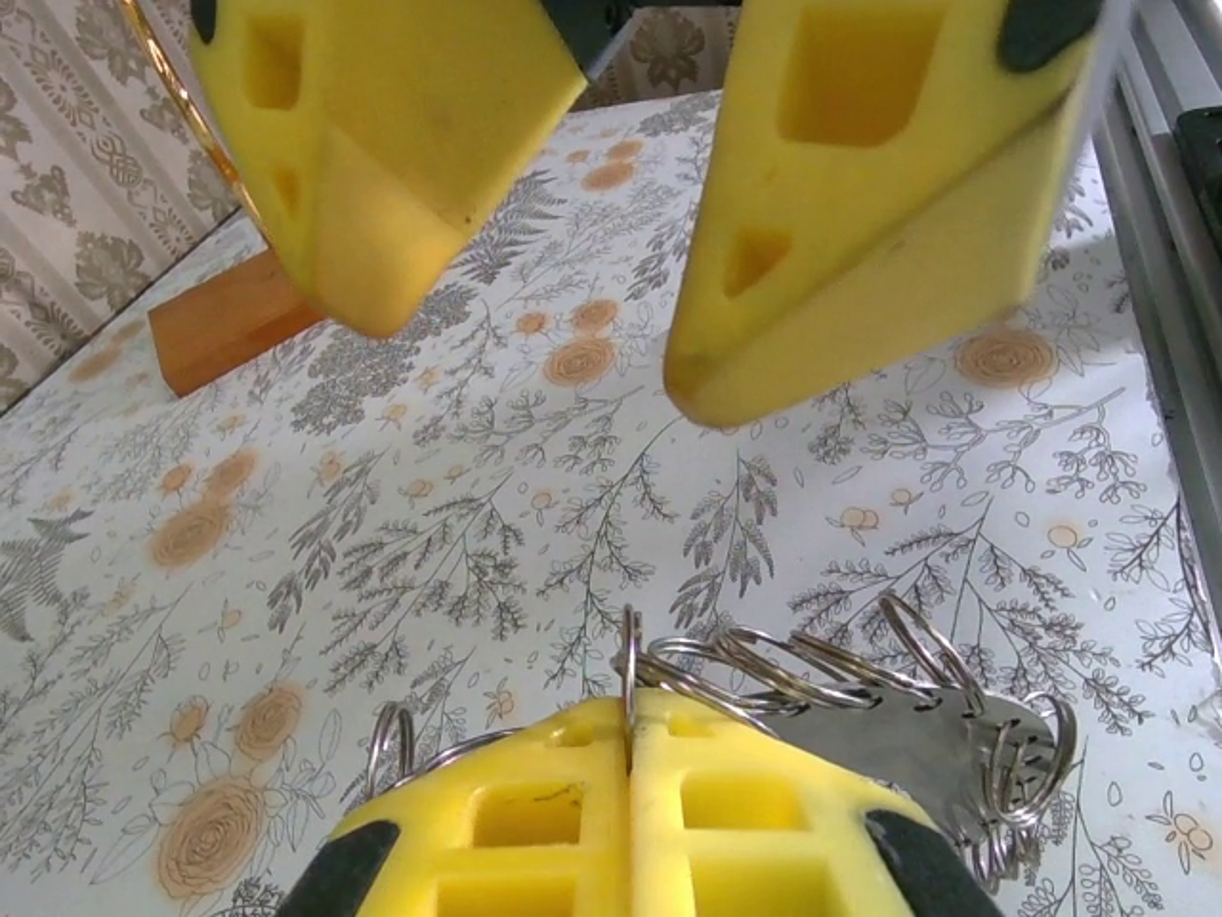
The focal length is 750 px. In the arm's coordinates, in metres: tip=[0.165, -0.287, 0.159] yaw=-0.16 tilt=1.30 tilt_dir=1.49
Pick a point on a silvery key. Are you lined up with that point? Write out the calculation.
Silvery key: pixel (917, 734)
Going straight down, the gripper lands: below the image
Gap right in the image ~ 0.044 m
Gap up in the image ~ 0.040 m
Image right, in the arm's axes = (cos(yaw), sin(yaw)) = (cos(-0.16), sin(-0.16)) = (0.987, -0.159)
Image up, in the arm's axes = (-sin(yaw), cos(yaw)) = (0.159, 0.987)
Move = gap right * image right + gap up * image up = 0.044 * (0.987, -0.159) + 0.040 * (0.159, 0.987) = (0.050, 0.032) m
New position = tip + move = (0.165, -0.287) + (0.050, 0.032) = (0.215, -0.255) m
Distance to move = sqrt(0.050**2 + 0.032**2) = 0.059 m
Lined up (within 0.02 m)? 0.059 >= 0.02, so no
